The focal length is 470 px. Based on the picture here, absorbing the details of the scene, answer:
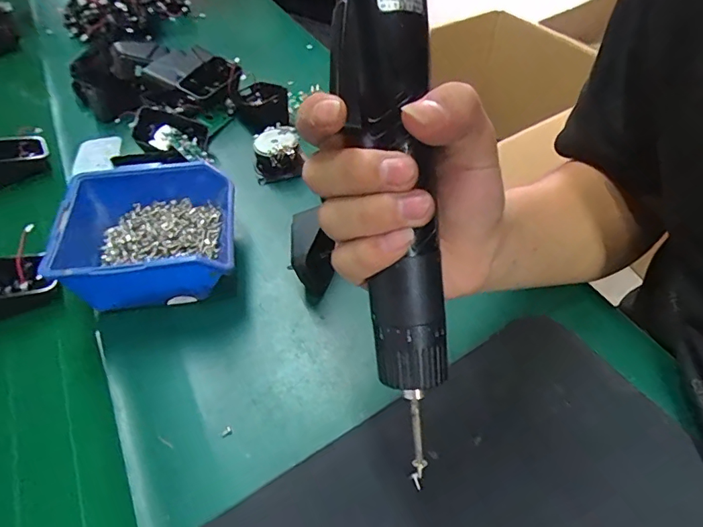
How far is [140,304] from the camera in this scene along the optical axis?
353 mm

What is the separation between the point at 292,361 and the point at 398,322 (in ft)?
0.471

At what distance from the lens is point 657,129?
10.95 inches

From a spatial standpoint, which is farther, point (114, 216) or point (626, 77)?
point (114, 216)

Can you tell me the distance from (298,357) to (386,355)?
0.431ft

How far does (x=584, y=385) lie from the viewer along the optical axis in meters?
0.305

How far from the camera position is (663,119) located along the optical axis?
27.0cm

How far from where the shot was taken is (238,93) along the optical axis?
1.709ft

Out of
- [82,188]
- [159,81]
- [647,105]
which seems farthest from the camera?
[159,81]

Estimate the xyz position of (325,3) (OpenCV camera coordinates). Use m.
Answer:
(-0.054, -0.539, 0.967)

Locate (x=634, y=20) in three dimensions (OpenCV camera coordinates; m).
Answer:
(0.167, -0.144, 0.276)

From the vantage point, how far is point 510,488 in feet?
0.880

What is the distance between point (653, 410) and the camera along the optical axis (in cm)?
29.0

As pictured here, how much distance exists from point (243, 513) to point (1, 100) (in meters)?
0.883

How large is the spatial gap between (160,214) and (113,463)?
0.216 metres

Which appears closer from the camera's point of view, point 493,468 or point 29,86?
point 493,468

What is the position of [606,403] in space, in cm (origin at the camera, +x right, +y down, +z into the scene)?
(16.1, 8.9, 29.5)

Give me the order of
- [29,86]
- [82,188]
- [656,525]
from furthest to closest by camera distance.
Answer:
1. [29,86]
2. [82,188]
3. [656,525]

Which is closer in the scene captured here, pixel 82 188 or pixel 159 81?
pixel 82 188

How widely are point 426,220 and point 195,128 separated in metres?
0.369

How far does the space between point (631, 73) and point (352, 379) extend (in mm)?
260

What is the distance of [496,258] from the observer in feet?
0.804

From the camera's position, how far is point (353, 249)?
0.656 feet
